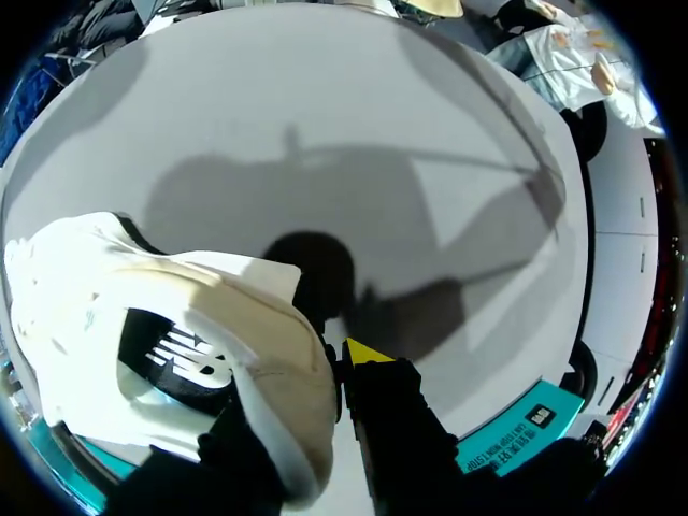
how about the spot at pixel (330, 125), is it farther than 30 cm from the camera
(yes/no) No.
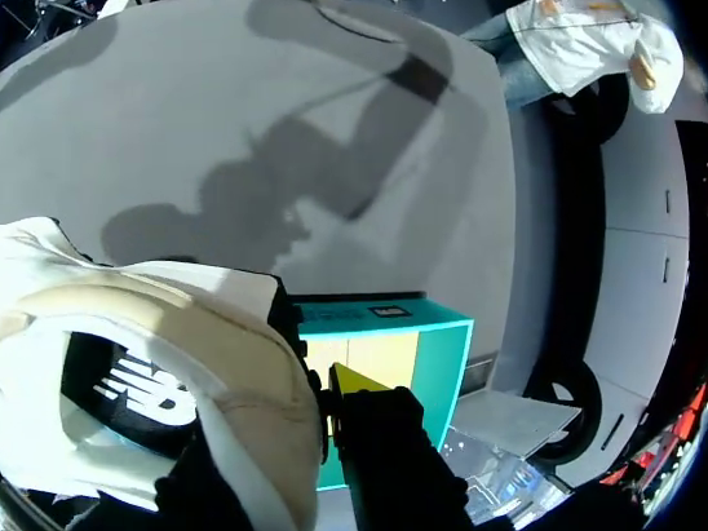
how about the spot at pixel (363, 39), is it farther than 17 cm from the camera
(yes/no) Yes.
